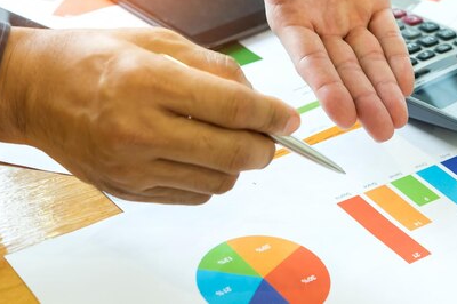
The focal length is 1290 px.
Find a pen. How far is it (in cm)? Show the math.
Location: (293, 142)
Edges: (165, 55), (343, 174)
Apparent size = sqrt((343 - 165)**2 + (174 - 55)**2) = 214 px
True size ~ 11.5 cm
Distance from the camera = focal length * true size / apparent size = 1290 * 11.5 / 214 = 69.3 cm
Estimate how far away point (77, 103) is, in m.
0.677
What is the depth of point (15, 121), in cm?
70.2
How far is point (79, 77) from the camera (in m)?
0.681
